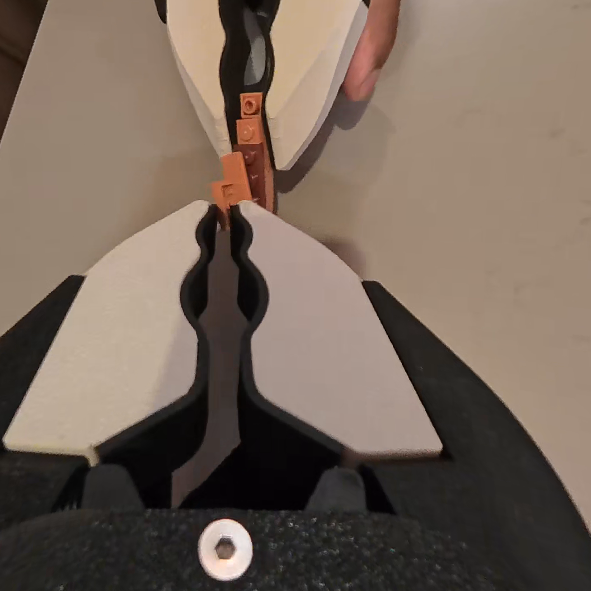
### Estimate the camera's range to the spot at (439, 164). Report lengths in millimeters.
about 194 mm

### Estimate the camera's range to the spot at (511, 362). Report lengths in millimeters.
about 179 mm

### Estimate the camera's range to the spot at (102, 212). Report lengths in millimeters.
about 203 mm

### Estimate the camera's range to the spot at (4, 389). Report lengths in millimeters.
about 67 mm

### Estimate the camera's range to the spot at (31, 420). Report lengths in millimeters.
about 64 mm

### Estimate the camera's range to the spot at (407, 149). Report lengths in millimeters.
about 196 mm

